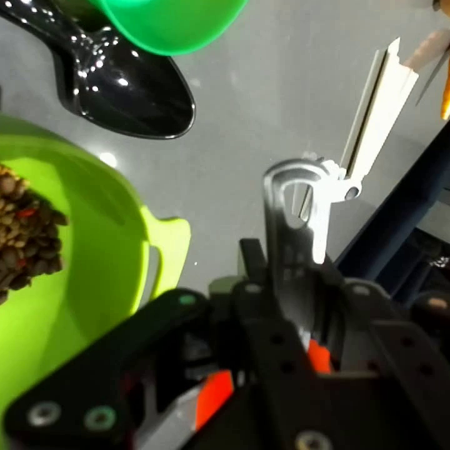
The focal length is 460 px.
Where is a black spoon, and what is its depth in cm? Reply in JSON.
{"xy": [123, 88], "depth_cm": 24.3}
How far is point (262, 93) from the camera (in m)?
0.390
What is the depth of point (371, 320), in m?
0.109
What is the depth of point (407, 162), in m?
0.904
